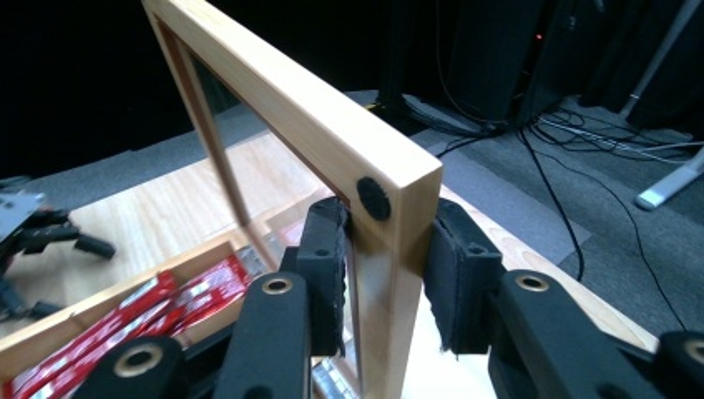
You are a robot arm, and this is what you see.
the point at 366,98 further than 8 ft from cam No
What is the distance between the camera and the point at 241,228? 1.2 ft
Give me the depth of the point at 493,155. 5.2 ft
